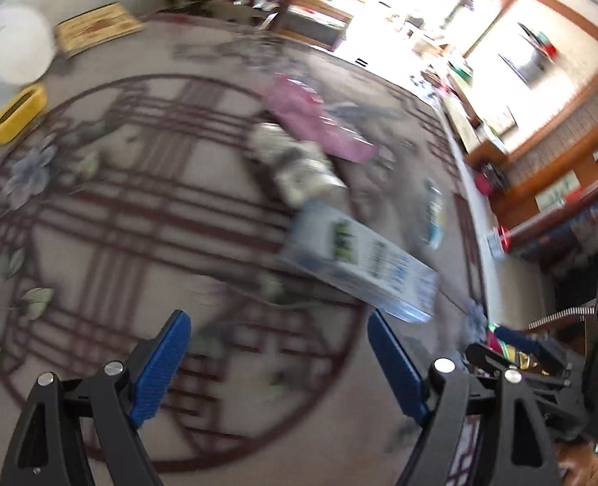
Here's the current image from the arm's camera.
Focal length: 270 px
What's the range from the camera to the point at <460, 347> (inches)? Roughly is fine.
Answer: 11 inches
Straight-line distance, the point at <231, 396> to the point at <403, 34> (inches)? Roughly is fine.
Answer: 197 inches
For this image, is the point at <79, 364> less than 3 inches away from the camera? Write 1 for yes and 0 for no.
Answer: 0
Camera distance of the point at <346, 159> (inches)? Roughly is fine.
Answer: 11 inches
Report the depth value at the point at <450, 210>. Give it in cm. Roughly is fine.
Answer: 36 centimetres
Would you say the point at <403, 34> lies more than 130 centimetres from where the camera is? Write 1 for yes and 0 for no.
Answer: 1
